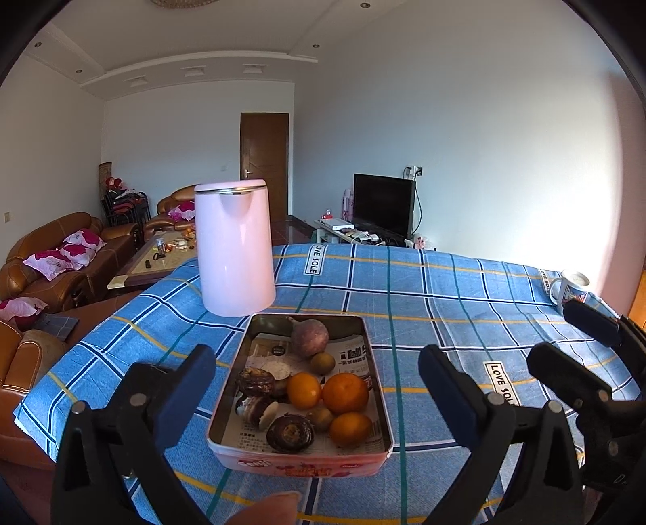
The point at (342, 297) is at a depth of 46.0 cm.
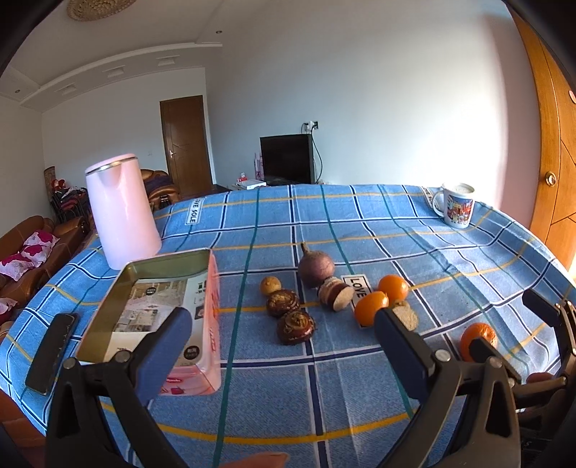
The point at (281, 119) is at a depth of 200.6 cm.
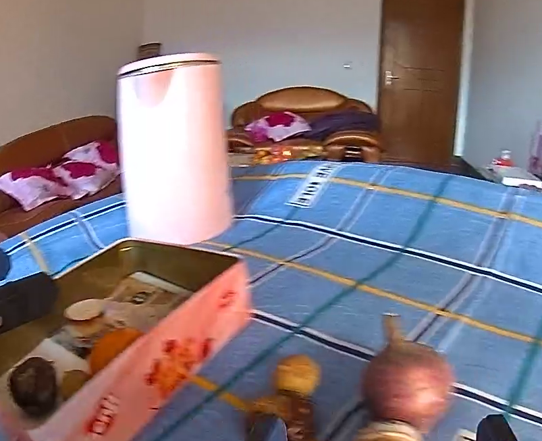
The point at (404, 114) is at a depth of 425.2 cm.
